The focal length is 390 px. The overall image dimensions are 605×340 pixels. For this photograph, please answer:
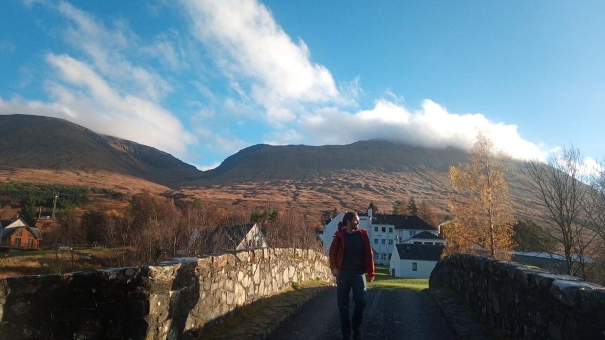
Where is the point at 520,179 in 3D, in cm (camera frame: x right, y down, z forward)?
(1412, 65, 2526)

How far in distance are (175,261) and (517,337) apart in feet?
15.5

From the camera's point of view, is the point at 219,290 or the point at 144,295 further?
the point at 219,290

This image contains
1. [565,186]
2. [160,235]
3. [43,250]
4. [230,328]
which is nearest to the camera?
[230,328]

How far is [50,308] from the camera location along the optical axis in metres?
4.26

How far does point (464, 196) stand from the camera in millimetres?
25947

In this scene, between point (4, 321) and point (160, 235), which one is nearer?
point (4, 321)

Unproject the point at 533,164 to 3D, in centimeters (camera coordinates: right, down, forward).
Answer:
(1292, -31, 2187)

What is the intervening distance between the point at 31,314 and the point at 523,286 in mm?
5912

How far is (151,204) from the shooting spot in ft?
179

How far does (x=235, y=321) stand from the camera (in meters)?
6.48

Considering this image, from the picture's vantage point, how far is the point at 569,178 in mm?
21170

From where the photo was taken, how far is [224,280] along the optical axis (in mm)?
6498

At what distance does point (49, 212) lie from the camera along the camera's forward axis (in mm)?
79197

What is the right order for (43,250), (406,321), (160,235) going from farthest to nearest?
(43,250) → (160,235) → (406,321)

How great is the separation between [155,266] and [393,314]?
5.59 m

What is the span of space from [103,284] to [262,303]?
4.15m

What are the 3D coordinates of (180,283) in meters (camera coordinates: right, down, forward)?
(-1.60, 1.49, 5.09)

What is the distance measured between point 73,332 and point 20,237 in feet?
206

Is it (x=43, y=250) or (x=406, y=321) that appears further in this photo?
(x=43, y=250)

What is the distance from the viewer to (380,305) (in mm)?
9562

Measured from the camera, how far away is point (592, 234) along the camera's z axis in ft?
69.6

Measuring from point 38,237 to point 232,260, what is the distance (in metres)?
59.0
